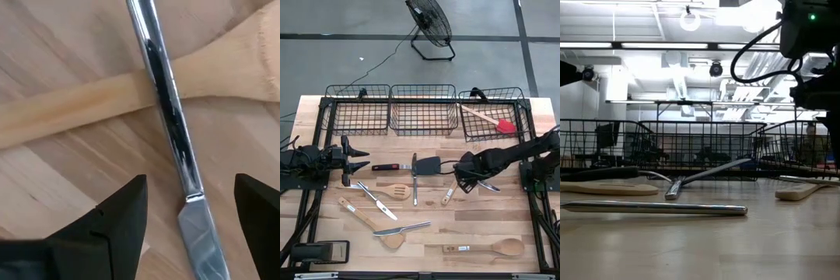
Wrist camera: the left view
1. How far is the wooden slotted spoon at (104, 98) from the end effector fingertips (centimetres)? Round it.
6cm.
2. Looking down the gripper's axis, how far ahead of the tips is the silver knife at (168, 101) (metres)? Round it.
0.03m.
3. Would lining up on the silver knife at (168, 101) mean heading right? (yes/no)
No.
